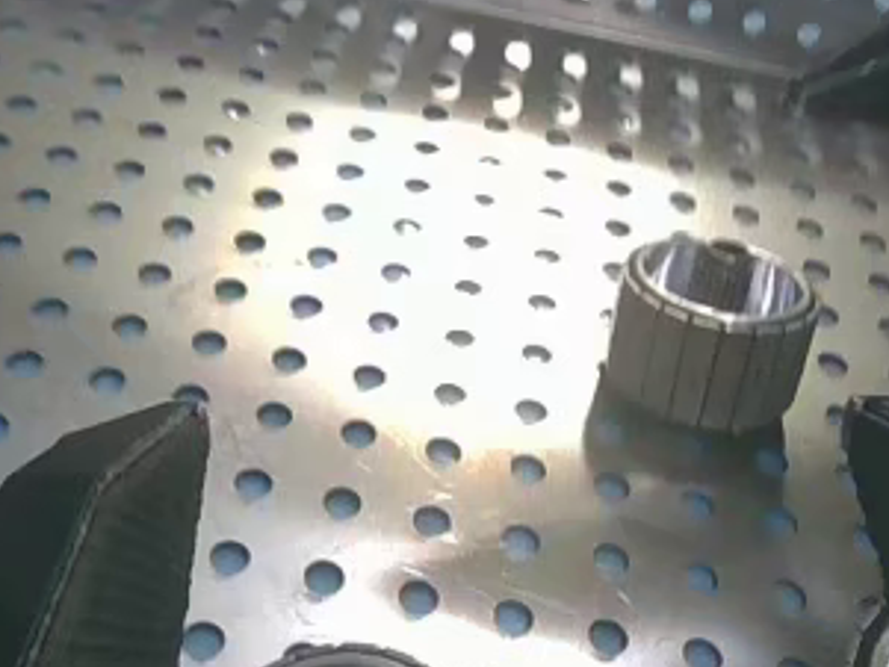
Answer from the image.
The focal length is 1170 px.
Can you tell whether the metal roller located at <716, 323> is broader than 0.02 m?
Answer: Yes.
